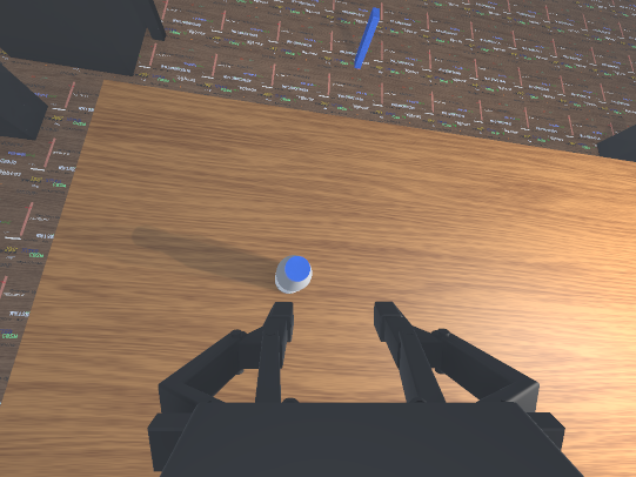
> camera distance: the bottle at pixel (294, 273) less than pixel (27, 15)?
yes
> Along the viewing direction, how far away is pixel (205, 175)? Answer in cm. Round it. Number only.
48
> Could you tell me how far apart pixel (27, 15) and the bottle at pixel (294, 273) really are? Answer in cm. Round it. Number only.
178
> Could you estimate how far pixel (171, 52) is from the camera? Answer in cm. Round it. Number only.
151
> Pixel (312, 152) from pixel (443, 232), distance? Answer in cm. Round it. Number only.
30
> Of pixel (220, 270) and pixel (312, 152), which is a longer way from the camera?
pixel (312, 152)
